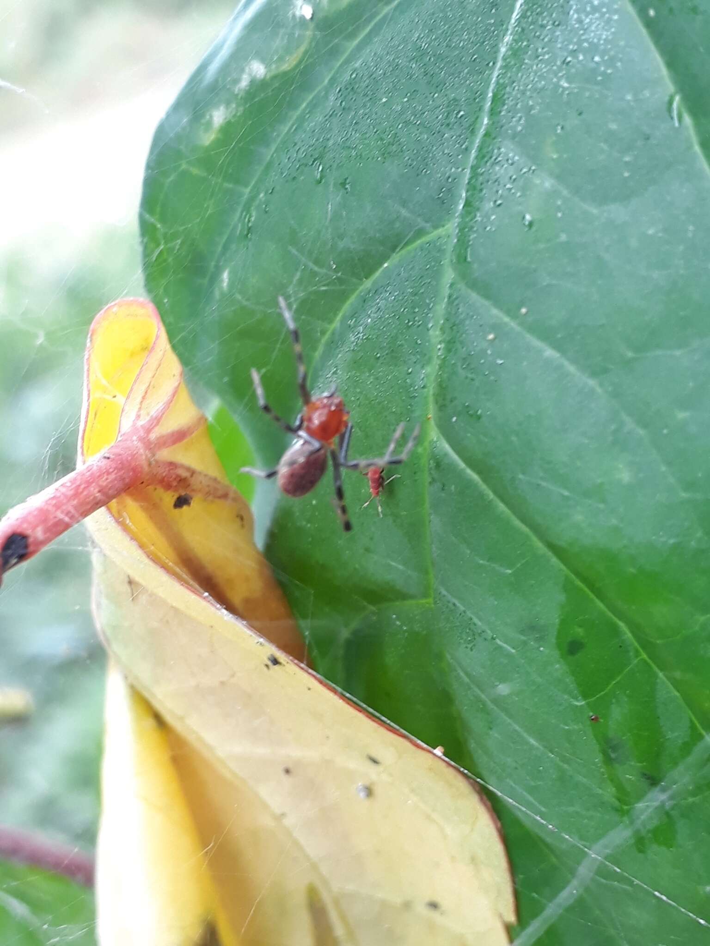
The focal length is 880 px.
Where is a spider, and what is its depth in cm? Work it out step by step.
Pixel: (319, 436)
Opposite edges: (279, 296), (351, 527)
Size in pixels = √((351 - 279)² + (527 - 296)²) = 242 px
True size ≈ 2.0 cm
Distance from the camera = focal length × true size / size in pixels = 880 × 2.0 / 242 = 7.3 cm
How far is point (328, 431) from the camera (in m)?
0.072
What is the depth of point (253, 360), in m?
0.076
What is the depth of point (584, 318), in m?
0.054
